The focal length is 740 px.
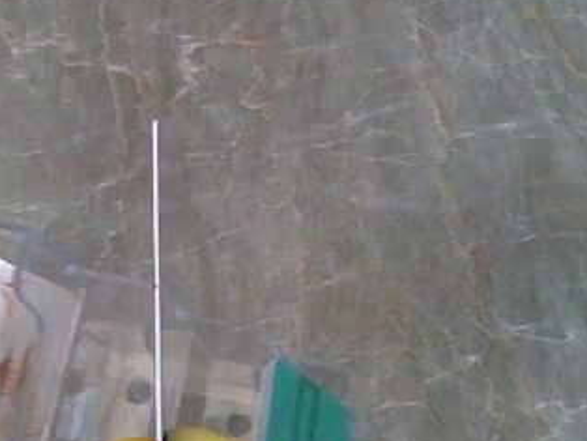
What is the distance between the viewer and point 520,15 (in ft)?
1.00

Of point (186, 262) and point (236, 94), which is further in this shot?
point (236, 94)

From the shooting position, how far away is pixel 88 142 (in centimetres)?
27.4

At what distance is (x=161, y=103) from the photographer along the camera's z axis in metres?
0.28

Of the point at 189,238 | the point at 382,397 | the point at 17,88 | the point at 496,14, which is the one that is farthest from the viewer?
the point at 496,14

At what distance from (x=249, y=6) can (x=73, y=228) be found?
12.1cm

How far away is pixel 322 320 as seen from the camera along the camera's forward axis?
24.5 cm

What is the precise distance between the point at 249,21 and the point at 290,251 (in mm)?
105

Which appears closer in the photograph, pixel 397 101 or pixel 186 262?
pixel 186 262

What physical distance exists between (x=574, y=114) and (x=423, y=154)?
57 millimetres

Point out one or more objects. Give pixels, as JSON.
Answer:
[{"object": "clear tray", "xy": [42, 279]}]

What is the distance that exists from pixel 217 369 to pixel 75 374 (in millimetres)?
73

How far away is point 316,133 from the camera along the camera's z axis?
278 millimetres

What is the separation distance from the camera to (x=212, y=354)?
0.24m

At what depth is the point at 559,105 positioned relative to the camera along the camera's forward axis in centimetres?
28.6

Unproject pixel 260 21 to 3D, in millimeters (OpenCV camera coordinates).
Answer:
(-14, -82, 302)

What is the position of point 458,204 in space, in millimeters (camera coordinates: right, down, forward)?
(56, -6, 266)

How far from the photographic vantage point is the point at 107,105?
28.2 centimetres
